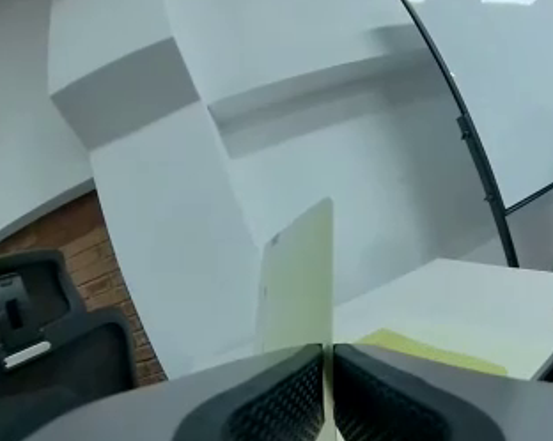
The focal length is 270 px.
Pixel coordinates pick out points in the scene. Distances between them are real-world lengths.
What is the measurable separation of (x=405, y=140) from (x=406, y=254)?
444mm

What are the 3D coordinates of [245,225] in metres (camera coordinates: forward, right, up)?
(0.756, -0.087, -0.015)

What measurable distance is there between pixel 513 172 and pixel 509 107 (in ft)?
0.762

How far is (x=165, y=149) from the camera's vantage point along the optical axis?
0.773 m

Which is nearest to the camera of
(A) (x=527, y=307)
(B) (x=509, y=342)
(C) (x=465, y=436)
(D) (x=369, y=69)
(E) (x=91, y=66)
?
(C) (x=465, y=436)

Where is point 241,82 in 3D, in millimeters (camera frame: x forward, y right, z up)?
(811, -121, 444)

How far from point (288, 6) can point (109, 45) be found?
62.1 cm

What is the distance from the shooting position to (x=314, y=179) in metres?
0.935

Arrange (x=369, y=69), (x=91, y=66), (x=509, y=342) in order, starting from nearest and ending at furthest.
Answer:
(x=509, y=342), (x=91, y=66), (x=369, y=69)

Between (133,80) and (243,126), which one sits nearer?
(133,80)

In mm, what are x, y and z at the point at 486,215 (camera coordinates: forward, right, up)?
(908, 873, 19)

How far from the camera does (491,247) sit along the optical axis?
901 millimetres

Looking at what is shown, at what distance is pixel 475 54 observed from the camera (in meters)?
0.642

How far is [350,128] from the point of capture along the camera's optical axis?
94.0cm

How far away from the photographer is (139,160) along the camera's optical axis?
774 millimetres

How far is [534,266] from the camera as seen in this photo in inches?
34.85

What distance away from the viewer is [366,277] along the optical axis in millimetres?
914

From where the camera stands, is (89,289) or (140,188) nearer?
(140,188)

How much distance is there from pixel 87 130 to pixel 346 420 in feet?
3.151

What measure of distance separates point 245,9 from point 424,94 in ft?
2.570

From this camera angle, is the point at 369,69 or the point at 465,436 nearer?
the point at 465,436

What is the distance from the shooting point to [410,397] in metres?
0.061

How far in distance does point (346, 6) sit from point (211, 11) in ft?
1.646
